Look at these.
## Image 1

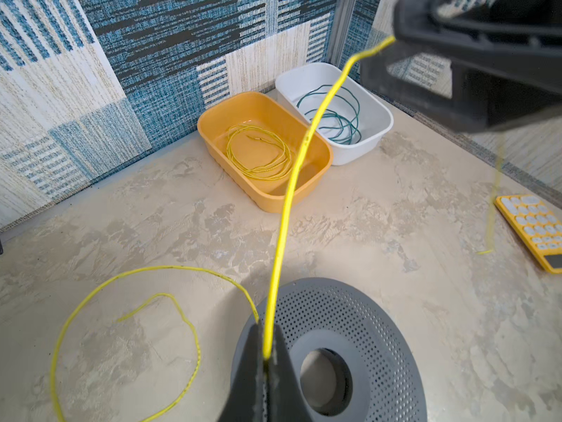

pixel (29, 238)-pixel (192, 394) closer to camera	Pixel (192, 394)
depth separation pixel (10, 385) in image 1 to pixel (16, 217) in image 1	10.9cm
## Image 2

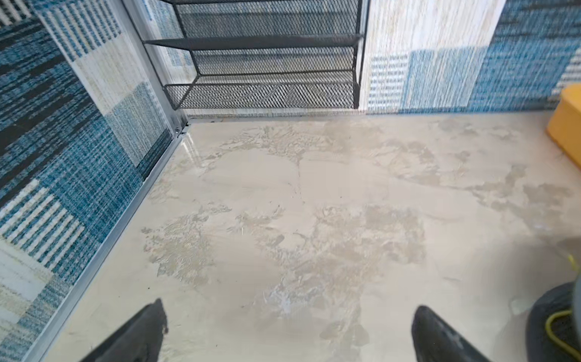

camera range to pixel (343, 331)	26.3cm
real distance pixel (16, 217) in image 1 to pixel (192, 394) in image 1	41.7cm
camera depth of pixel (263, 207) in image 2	38.3cm
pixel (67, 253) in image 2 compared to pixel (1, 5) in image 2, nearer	Pixel (1, 5) in image 2
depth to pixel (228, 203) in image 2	39.5cm
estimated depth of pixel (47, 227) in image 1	37.7cm
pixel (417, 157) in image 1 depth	51.9cm
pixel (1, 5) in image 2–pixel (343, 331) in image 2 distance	52.2cm
